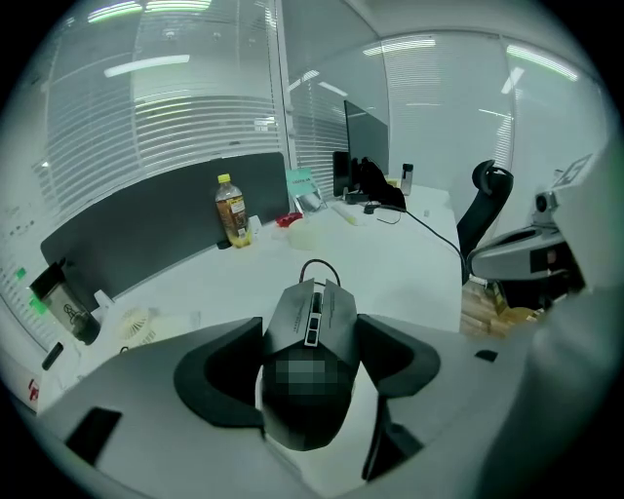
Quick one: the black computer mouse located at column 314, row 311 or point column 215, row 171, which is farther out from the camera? point column 215, row 171
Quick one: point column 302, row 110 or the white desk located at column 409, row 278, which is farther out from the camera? point column 302, row 110
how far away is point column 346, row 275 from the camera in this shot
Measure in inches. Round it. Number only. 11
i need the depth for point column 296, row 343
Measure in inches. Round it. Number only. 3
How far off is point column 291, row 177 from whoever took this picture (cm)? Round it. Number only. 53
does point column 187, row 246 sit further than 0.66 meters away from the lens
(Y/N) N
